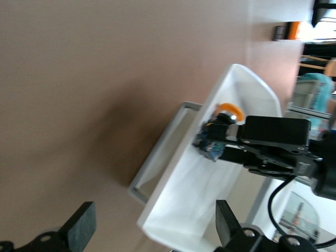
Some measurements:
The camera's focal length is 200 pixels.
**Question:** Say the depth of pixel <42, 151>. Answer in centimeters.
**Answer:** Around 34.1 centimeters.

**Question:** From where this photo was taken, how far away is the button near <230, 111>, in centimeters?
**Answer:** Around 28.6 centimeters.

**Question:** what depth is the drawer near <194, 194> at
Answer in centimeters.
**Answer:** Around 33.5 centimeters.

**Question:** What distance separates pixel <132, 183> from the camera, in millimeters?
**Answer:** Around 513 millimeters.

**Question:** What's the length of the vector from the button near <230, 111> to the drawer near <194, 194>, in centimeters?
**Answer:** Around 14.8 centimeters.

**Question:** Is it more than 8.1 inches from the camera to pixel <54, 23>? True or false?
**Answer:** True.

